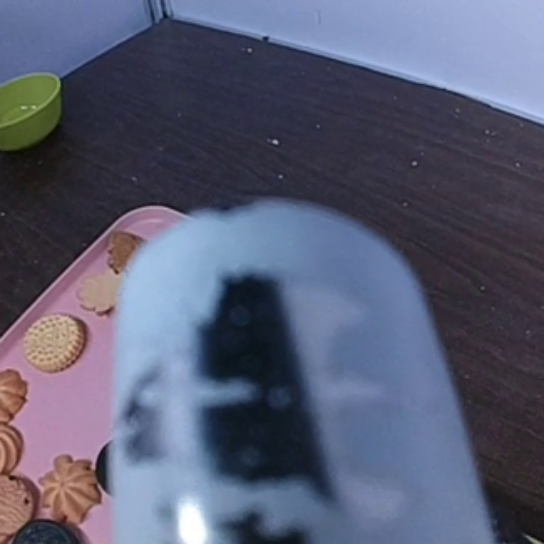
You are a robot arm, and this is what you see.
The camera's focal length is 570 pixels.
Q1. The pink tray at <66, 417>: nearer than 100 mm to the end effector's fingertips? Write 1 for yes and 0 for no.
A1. 0

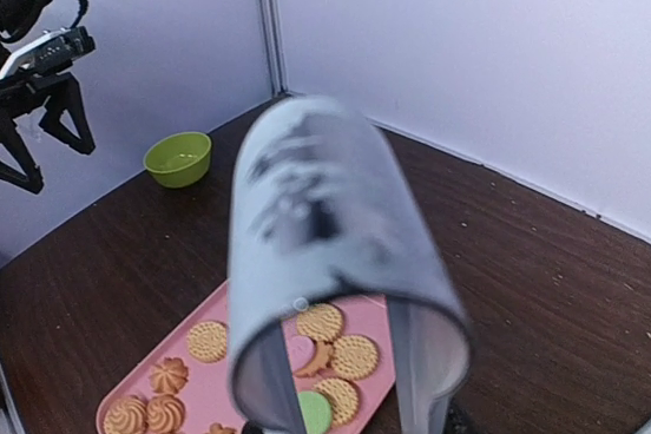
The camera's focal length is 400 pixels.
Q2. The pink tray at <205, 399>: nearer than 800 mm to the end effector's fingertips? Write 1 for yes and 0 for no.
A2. 1

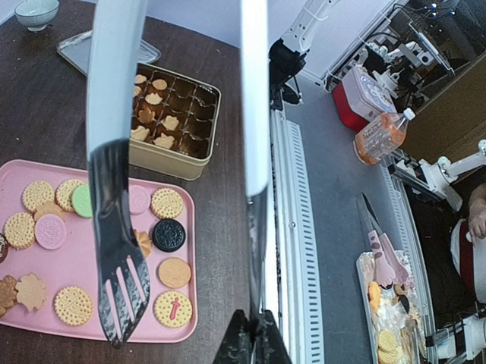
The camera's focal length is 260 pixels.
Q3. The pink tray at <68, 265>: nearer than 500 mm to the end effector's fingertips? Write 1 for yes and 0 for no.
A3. 1

